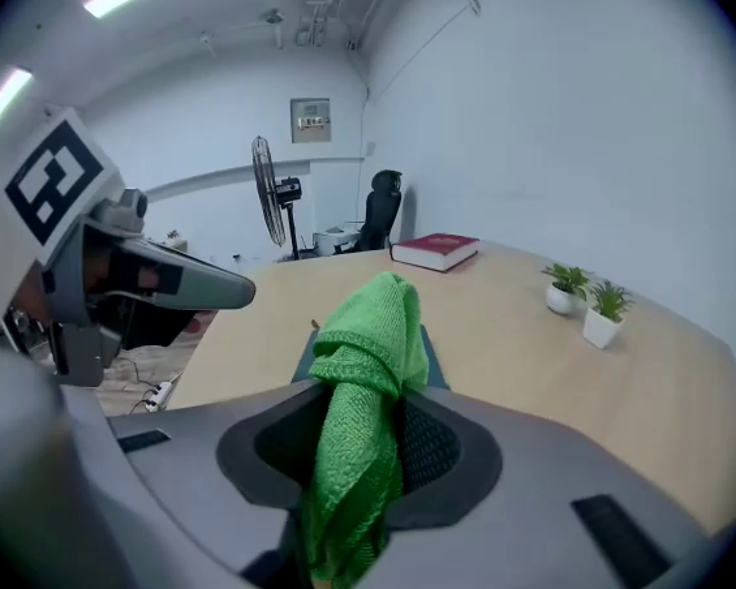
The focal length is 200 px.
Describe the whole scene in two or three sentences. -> A gripper holds a bunched green cloth over a light wooden table in a room with white walls. A thick red book and two small potted plants sit on the table, and a dark flat item lies partly hidden behind the cloth. In the background are a black standing fan, a black office chair and a grey box on the wall, with another gripper-like device bearing a black and white marker at the left.
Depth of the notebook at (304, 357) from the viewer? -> About 0.205 m from the camera.
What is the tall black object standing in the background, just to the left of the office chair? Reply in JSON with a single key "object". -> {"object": "standing fan"}
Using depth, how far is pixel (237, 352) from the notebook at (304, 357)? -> It's about 0.107 m.
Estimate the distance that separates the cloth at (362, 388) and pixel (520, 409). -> It comes to 0.173 m.
